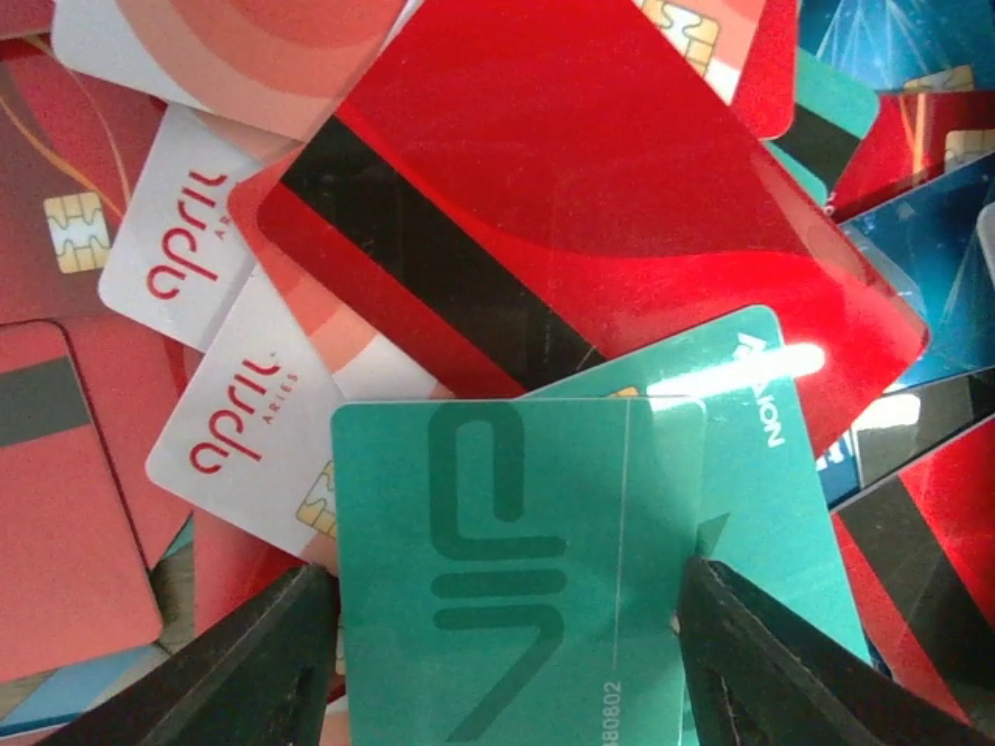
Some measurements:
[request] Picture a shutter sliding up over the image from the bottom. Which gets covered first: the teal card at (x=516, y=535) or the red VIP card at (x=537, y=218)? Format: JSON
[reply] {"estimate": "the teal card"}
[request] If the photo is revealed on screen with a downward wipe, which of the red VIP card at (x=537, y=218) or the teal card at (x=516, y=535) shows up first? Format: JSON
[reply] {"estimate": "the red VIP card"}
